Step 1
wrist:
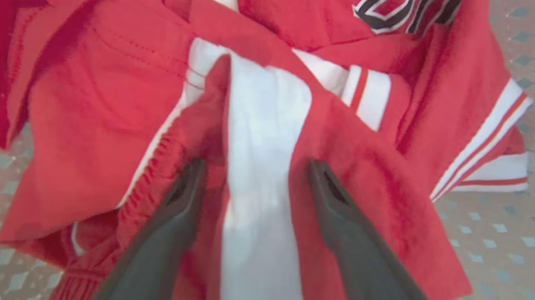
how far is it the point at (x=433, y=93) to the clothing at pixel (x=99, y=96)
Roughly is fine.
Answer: 0.14 m
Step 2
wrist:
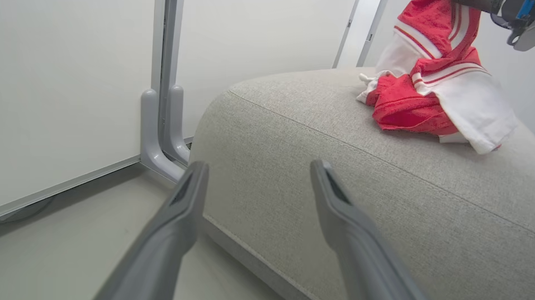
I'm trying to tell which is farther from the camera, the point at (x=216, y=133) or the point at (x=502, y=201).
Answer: The point at (x=216, y=133)
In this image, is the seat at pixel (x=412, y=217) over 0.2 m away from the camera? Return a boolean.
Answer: True
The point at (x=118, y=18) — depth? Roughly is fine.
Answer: 0.48 m
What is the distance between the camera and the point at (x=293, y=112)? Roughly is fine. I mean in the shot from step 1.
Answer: 0.10 m
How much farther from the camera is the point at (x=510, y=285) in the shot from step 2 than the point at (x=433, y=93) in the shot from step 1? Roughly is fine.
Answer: 0.14 m
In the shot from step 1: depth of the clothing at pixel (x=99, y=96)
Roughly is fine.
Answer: 0.11 m
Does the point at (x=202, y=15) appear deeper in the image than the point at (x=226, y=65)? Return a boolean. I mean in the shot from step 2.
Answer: False
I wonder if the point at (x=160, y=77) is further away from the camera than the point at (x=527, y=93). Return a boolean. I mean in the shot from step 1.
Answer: False
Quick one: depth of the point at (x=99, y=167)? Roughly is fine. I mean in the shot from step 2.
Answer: 0.58 m
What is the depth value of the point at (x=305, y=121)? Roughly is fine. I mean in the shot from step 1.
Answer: 0.10 m
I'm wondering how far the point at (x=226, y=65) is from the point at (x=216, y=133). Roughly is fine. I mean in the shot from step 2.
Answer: 0.43 m
